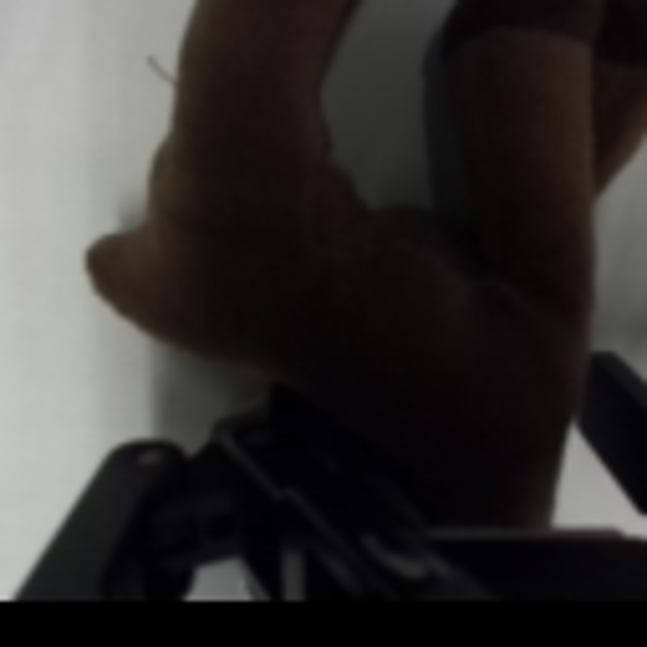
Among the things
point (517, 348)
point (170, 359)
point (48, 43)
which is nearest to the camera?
point (517, 348)

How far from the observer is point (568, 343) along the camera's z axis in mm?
113

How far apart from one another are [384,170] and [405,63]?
2.7 cm

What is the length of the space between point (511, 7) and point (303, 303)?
0.228 ft

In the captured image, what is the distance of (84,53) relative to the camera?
0.153 metres

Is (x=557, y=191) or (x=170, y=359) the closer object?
(x=557, y=191)

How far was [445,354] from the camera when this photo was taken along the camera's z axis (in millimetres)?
110

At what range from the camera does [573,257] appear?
113mm

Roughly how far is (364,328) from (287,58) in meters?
0.053

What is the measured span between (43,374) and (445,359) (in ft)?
0.407

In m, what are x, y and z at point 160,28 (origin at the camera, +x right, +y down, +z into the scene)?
(-0.041, -0.074, 0.151)

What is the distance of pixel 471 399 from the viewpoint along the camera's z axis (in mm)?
111

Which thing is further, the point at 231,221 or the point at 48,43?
the point at 48,43

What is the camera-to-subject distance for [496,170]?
116 millimetres

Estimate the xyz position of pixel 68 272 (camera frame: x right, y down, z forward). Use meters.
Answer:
(-0.070, -0.014, 0.171)

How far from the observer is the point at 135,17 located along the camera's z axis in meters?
0.150

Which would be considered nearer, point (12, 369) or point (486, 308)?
point (486, 308)

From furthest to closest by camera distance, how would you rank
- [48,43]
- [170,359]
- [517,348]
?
[170,359] → [48,43] → [517,348]

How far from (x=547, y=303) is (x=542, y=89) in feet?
0.132

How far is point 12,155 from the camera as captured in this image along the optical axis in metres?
0.161

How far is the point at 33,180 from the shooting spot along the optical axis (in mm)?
163

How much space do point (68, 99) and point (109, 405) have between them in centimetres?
8.6

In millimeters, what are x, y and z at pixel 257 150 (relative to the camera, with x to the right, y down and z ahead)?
(-12, -32, 112)
